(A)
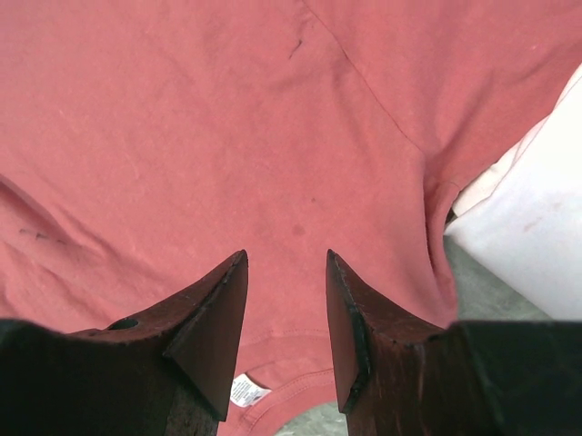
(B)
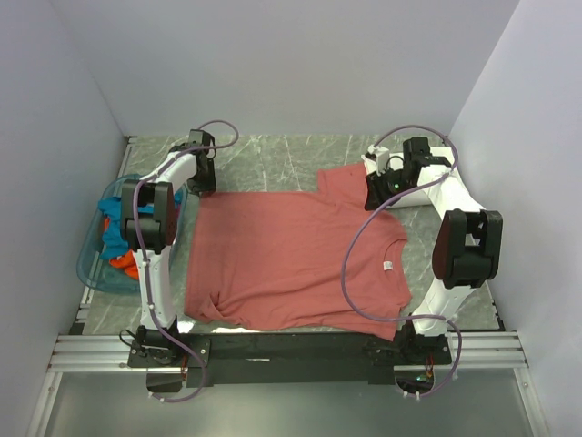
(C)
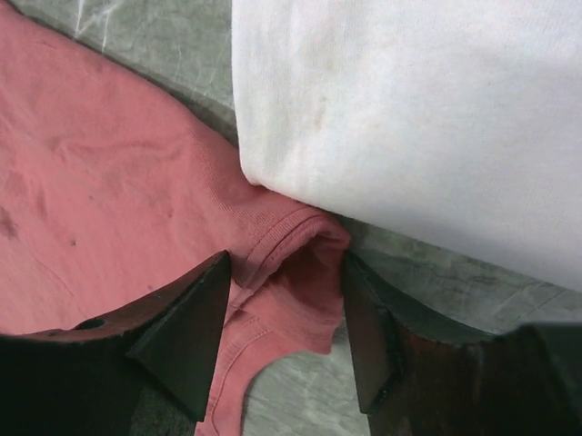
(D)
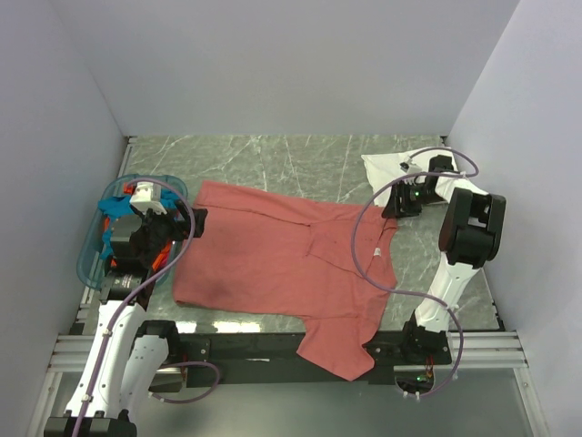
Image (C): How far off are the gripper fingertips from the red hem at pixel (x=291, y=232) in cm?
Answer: 2.6
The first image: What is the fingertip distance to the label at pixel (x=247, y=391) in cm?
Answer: 18.7
